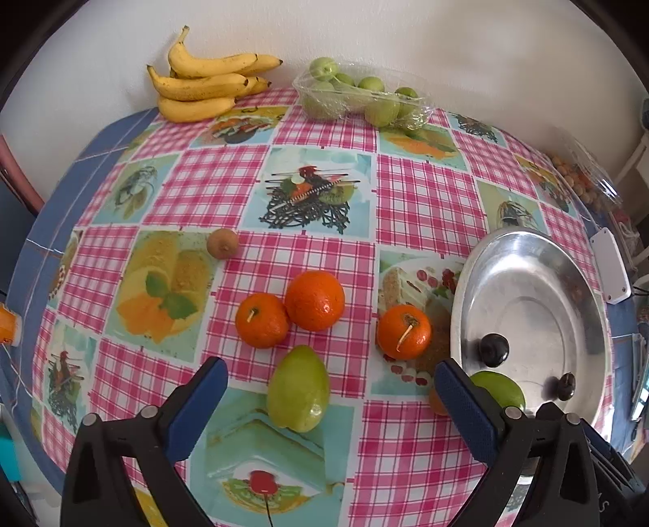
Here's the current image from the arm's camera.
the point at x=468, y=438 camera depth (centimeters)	6.8
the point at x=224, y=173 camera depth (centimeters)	23.5
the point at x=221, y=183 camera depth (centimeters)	22.9
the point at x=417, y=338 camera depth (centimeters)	14.4
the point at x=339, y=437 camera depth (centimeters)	14.6
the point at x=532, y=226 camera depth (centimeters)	22.5
